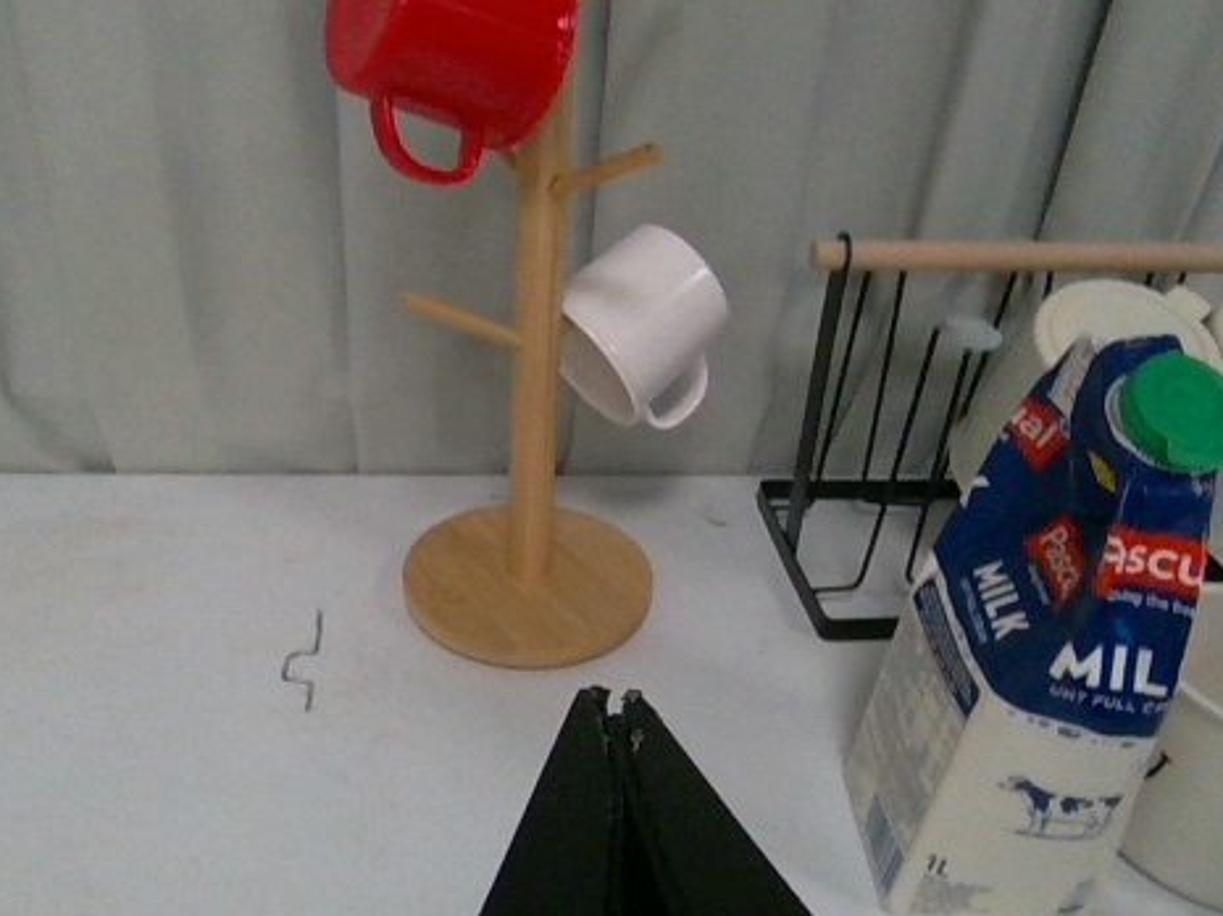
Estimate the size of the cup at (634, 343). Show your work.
Real size ≈ 9.2 cm
Opposite edges: (612, 419), (667, 232)
Size in pixels = √((667 - 612)² + (419 - 232)²) = 195 px
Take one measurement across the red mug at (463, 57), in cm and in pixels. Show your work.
Real size ≈ 9.0 cm
Opposite edges: (327, 13), (559, 89)
Size in pixels = √((559 - 327)² + (89 - 13)²) = 244 px
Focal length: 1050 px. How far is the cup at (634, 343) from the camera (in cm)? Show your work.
Distance = focal length × real size / size in pixels = 1050 × 9.2 / 195 = 49.5 cm
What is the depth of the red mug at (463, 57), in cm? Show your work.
Distance = focal length × real size / size in pixels = 1050 × 9.0 / 244 = 38.7 cm
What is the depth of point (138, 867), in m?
0.394
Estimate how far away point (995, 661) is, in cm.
32.2
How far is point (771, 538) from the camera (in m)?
0.591
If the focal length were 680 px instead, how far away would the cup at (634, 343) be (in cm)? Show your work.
Distance = focal length × real size / size in pixels = 680 × 9.2 / 195 = 32.1 cm
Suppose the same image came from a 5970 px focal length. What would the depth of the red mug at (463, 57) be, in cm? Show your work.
Distance = focal length × real size / size in pixels = 5970 × 9.0 / 244 = 220.2 cm
